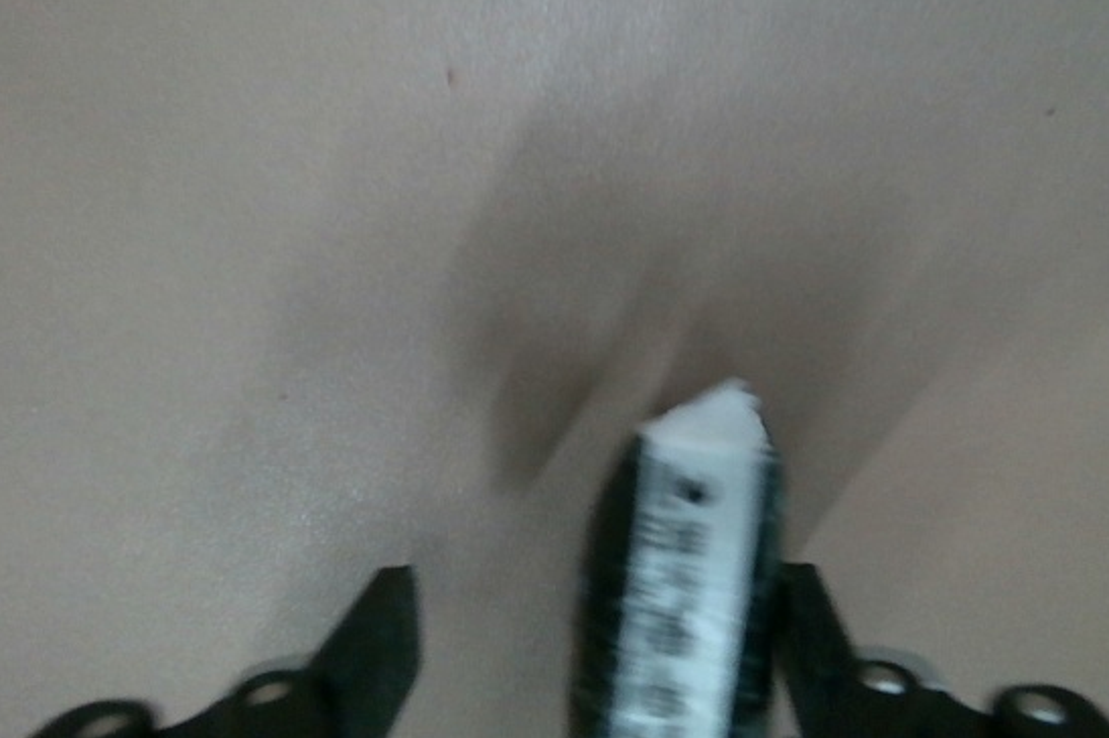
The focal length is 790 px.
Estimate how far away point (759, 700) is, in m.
0.139
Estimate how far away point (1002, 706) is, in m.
0.102
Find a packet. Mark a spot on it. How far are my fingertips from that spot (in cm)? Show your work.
Where the fingertips would meet: pixel (598, 593), depth ≈ 16.4 cm
Packet: pixel (674, 631), depth ≈ 13.2 cm
Forward = object depth - fingertip depth = 13.2 - 16.4 = -3.2 cm
Right of the fingertips ≈ 1.5 cm
Down from the fingertips ≈ -0.5 cm
Straight-line distance = sqrt(forward^2 + right^2 + down^2) = sqrt((-3.2)^2 + 1.5^2 + (-0.5)^2) = 3.6 cm
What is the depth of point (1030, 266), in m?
0.172
